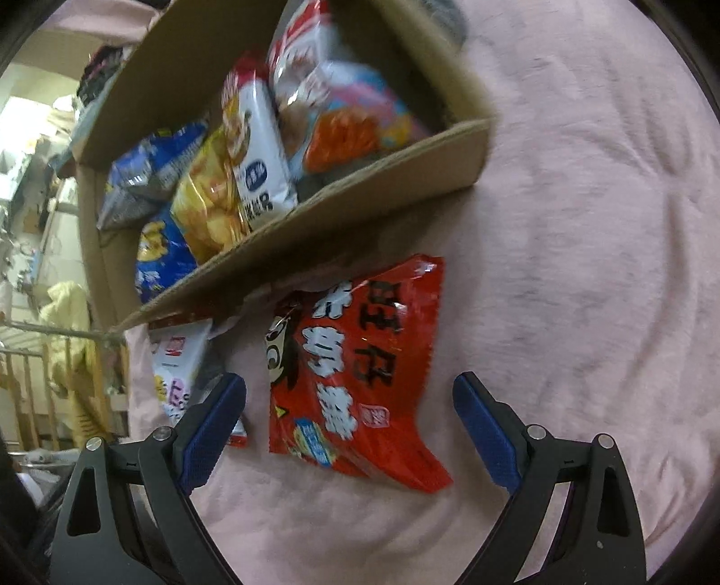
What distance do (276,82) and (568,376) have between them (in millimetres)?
178

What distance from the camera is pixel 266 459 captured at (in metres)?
0.160

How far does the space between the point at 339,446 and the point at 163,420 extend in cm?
25.3

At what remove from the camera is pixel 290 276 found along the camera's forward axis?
0.494ft

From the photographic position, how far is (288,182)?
10.7 centimetres

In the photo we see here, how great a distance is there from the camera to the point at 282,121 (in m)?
0.099

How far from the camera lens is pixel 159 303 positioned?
10.6 centimetres

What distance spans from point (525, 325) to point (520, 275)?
0.022m

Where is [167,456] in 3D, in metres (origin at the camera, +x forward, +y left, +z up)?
(0.058, 0.052, -0.045)

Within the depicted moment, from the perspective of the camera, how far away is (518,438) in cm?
6.5

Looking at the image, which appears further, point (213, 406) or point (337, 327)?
point (337, 327)

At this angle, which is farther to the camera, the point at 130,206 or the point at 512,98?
the point at 130,206

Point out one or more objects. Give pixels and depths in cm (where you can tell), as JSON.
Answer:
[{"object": "cardboard box", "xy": [360, 198]}, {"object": "red snack bag", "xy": [360, 369], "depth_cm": 10.1}]

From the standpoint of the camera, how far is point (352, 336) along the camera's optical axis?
4.03 inches

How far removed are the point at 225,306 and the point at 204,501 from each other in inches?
8.11

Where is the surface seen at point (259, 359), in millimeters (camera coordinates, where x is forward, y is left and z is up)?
(170, 58, -39)

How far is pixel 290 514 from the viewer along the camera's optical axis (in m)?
0.147

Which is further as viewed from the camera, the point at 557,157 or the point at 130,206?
the point at 130,206
